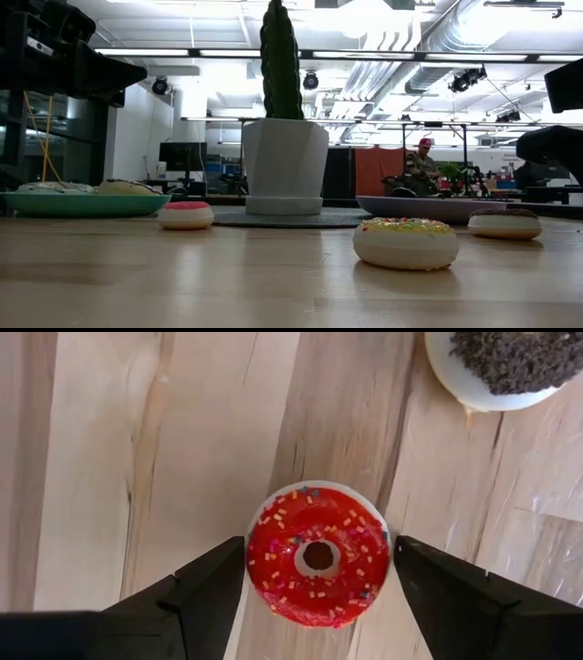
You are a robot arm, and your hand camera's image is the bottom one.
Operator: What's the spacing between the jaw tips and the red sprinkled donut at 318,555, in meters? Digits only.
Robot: 0.007
